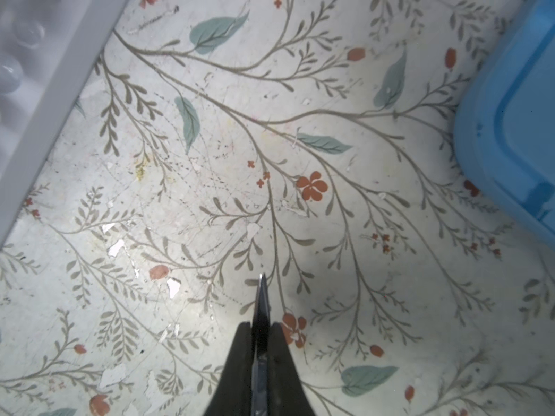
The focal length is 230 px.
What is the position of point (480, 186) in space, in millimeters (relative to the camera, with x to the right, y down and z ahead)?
(101, -10, 124)

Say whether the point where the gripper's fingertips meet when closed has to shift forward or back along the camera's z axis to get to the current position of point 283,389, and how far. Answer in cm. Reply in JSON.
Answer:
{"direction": "back", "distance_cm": 3.2}

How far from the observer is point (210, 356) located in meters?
0.130

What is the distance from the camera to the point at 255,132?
12.2 centimetres

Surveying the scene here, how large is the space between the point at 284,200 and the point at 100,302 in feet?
0.372

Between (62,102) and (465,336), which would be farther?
(465,336)

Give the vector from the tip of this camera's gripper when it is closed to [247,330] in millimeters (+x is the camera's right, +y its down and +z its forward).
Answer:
(-3, -6, -8)

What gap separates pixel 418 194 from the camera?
13.3 centimetres

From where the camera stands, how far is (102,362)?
124mm

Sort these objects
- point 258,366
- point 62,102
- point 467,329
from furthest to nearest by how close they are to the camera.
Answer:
1. point 467,329
2. point 62,102
3. point 258,366

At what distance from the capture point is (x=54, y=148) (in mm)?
113

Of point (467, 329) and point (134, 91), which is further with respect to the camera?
point (467, 329)

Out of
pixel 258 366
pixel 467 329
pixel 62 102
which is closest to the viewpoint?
pixel 258 366

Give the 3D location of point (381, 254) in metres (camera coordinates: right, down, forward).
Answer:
(0.057, 0.024, 0.134)

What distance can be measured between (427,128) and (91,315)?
0.676 ft

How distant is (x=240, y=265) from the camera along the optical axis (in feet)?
0.417

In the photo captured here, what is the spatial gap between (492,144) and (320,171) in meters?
0.090

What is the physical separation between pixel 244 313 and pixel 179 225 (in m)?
0.058

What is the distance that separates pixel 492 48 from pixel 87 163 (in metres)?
0.221

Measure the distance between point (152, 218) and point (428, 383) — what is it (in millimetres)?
178

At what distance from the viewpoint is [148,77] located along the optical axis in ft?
0.377

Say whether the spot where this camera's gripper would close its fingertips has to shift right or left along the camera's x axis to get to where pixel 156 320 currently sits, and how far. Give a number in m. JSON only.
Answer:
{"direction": "left", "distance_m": 0.059}

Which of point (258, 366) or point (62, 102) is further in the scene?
point (62, 102)

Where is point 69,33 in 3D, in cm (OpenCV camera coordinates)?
(-9.6, -7.6, 9.9)

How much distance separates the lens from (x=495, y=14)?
0.424ft

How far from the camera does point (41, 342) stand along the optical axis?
120mm

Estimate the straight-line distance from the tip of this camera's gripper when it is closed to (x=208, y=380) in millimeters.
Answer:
63
